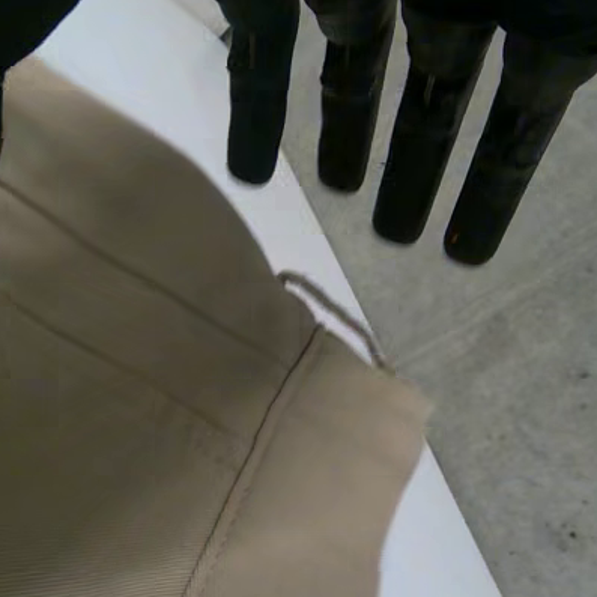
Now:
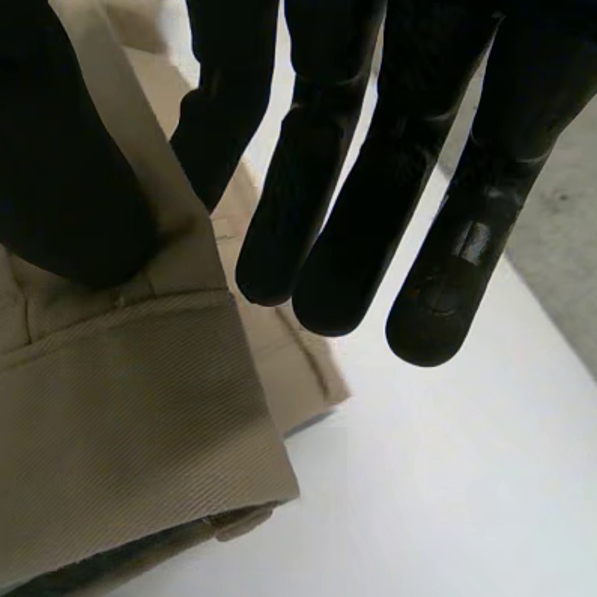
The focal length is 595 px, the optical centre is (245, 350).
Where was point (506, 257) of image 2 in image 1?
[497, 587]
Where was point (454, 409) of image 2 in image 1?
out of view
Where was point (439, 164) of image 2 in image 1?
[435, 456]
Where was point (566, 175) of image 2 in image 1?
[577, 510]
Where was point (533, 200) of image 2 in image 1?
[536, 528]
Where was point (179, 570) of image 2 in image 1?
out of view
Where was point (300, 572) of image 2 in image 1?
out of view
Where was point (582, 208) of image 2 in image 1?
[594, 554]
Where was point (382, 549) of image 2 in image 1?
out of view
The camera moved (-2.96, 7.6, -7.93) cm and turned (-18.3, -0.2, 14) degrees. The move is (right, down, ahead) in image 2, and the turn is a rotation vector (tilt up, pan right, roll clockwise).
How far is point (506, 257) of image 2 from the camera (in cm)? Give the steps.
Same point in image 1: (497, 587)
Lens distortion: small
Corrected for the turn = (497, 587) rotated by (18.3, 0.2, -14) degrees = (510, 325)
Parallax in y = 325 − 257 = 68 px
Pixels from centre = 325 − 350 = -25 px
Depth = (focal length × move down − pixels from centre × move ahead) / parallax = (595 × 7.6 − (-25) × (-7.93)) / 68 = (4522 − 198.25) / 68 = 4323.75 / 68 = 63.6 cm
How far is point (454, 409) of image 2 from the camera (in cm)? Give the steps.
Same point in image 1: out of view, so can't triangulate
Depth ≈ 38.2 cm
